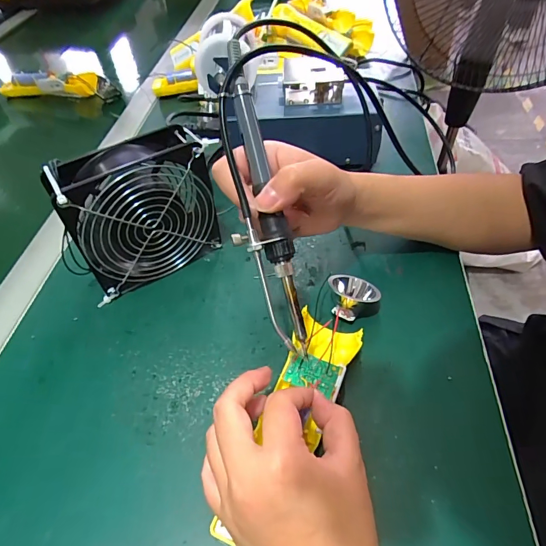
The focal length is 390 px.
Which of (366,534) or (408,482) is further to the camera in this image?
(408,482)

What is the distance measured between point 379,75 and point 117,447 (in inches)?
25.12

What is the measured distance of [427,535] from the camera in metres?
0.237

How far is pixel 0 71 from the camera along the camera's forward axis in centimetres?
114.2

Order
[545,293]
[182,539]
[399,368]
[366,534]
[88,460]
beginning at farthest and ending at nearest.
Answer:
[545,293]
[399,368]
[88,460]
[182,539]
[366,534]

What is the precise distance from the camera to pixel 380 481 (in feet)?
0.844

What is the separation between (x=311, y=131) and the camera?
434mm

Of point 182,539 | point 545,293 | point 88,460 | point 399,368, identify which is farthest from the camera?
point 545,293

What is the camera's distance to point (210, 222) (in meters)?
0.368

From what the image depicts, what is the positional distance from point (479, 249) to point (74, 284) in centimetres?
39.1

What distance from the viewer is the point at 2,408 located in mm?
298

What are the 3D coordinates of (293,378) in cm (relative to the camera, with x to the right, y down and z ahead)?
(1.5, 7.5, 27.8)

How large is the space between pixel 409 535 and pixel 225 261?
263 mm

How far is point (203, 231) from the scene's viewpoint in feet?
1.212

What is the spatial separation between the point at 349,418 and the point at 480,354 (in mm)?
139

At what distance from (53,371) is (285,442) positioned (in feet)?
0.730

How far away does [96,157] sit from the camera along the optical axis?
0.306m

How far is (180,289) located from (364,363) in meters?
0.180

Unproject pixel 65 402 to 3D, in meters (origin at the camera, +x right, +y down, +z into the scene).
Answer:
(-0.161, 0.100, 0.301)

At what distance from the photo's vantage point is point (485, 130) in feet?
5.335

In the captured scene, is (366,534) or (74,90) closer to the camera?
(366,534)

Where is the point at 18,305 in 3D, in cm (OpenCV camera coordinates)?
(-23.9, 3.0, 36.4)
